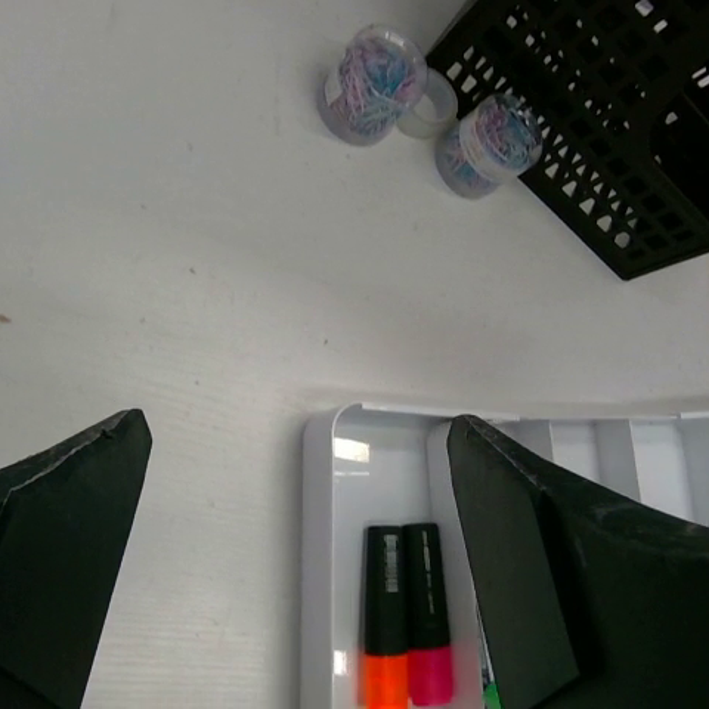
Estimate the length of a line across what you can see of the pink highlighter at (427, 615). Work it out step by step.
Physical size: about 2.4 cm
Edges: (407, 616), (446, 615)
Size in the image = sqrt((446 - 407)^2 + (616 - 615)^2) = 39 px
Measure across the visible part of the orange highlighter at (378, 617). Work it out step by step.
Physical size: about 2.5 cm
Edges: (364, 617), (405, 617)
Size in the image = 405 - 364 = 41 px
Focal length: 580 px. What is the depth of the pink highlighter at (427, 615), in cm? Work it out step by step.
Depth = focal length * physical size / size in the image = 580 * 2.4 / 39 = 35.7 cm
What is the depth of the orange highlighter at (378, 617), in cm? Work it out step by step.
Depth = focal length * physical size / size in the image = 580 * 2.5 / 41 = 35.4 cm
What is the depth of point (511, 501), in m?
0.101
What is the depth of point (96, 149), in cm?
33.8
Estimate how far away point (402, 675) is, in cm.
33.5
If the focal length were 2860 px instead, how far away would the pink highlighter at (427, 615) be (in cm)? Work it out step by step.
Depth = focal length * physical size / size in the image = 2860 * 2.4 / 39 = 176.0 cm
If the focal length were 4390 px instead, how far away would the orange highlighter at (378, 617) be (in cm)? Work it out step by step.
Depth = focal length * physical size / size in the image = 4390 * 2.5 / 41 = 267.7 cm
